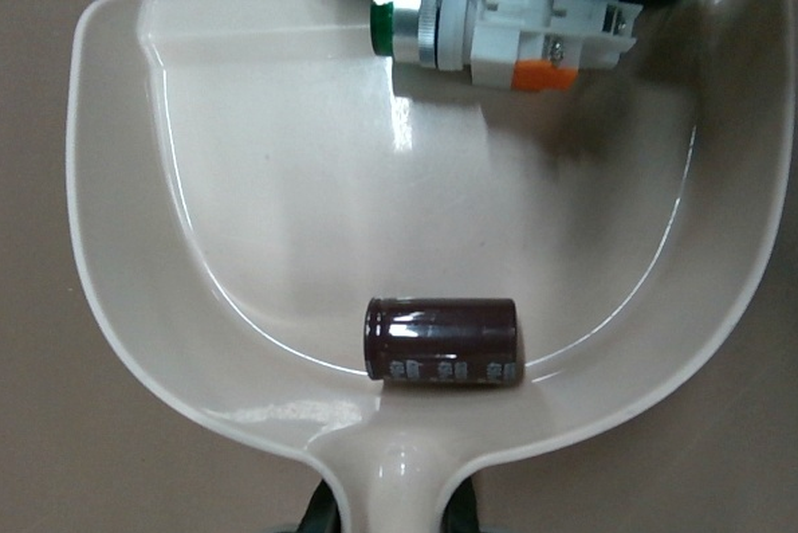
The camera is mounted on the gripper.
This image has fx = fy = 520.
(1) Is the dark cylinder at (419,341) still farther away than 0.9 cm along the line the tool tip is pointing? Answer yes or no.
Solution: Yes.
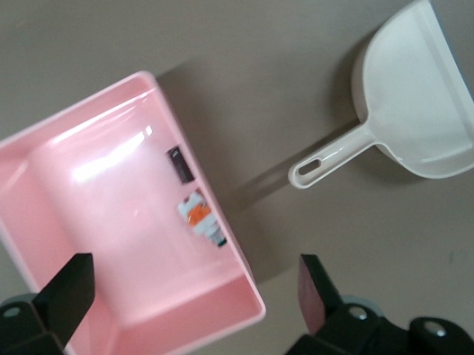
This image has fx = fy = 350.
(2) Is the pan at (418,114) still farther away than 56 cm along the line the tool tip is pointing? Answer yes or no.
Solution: No.
